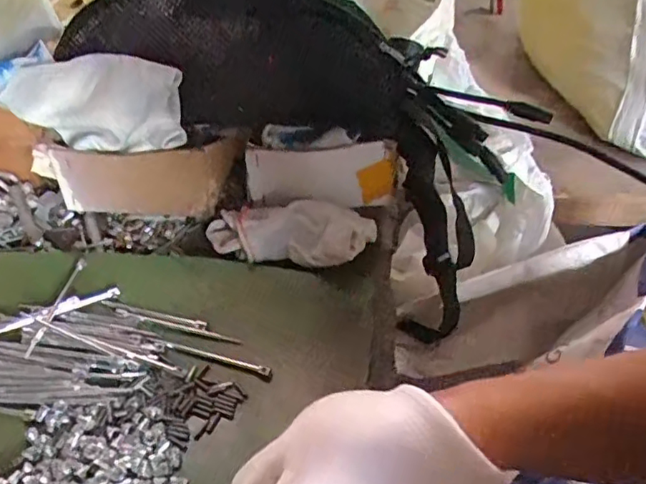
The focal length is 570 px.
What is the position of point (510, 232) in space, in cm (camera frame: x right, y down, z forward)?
(22.5, -1.1, 68.5)

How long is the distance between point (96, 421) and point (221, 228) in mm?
177

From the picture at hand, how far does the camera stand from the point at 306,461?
237 millimetres

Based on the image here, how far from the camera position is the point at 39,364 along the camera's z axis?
354 mm

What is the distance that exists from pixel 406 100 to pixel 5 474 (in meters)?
0.364

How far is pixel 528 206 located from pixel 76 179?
0.473 m

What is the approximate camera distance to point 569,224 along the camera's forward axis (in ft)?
3.931

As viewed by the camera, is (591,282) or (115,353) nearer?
(115,353)

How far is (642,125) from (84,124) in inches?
47.08

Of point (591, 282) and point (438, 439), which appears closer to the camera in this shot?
point (438, 439)

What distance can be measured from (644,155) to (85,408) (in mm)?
1248

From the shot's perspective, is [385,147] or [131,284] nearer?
[131,284]

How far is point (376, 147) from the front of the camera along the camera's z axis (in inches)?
18.05

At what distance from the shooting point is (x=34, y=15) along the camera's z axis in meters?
0.455

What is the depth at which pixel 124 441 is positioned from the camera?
317mm

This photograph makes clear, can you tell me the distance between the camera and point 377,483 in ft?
0.784

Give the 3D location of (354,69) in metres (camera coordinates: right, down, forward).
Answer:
(0.024, -0.132, 0.436)

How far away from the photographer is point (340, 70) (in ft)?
1.450

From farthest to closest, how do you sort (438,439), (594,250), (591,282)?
1. (591,282)
2. (594,250)
3. (438,439)

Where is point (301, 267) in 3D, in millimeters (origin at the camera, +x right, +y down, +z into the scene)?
(-16, 19, 426)

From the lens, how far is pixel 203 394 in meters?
0.345

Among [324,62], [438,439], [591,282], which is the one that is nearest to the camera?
[438,439]
